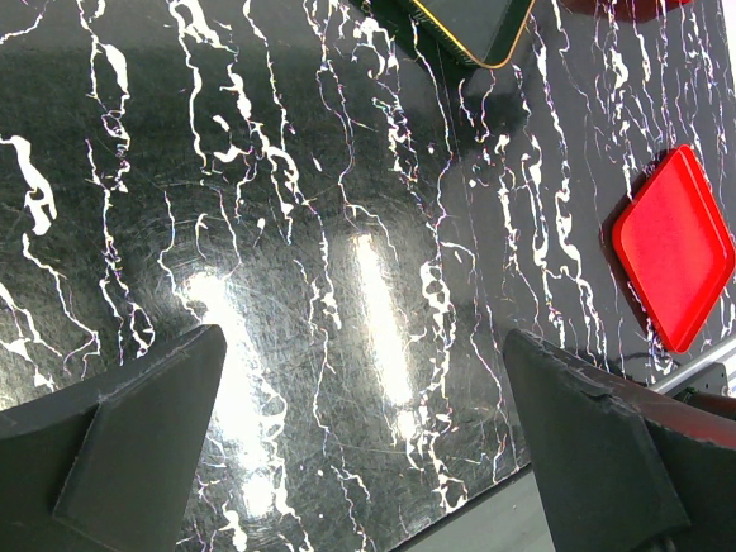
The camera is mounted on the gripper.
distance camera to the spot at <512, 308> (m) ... 0.439
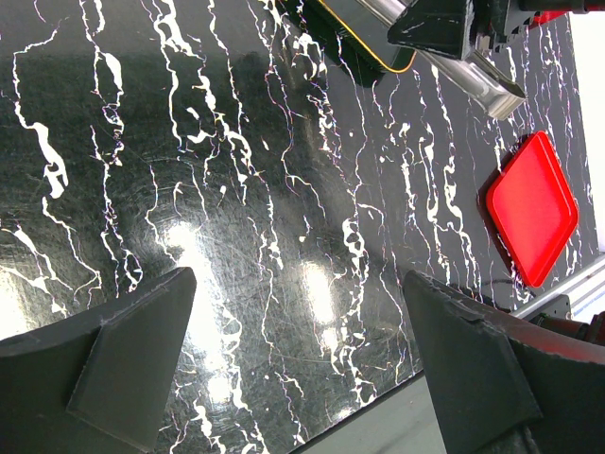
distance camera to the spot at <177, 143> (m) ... 0.301
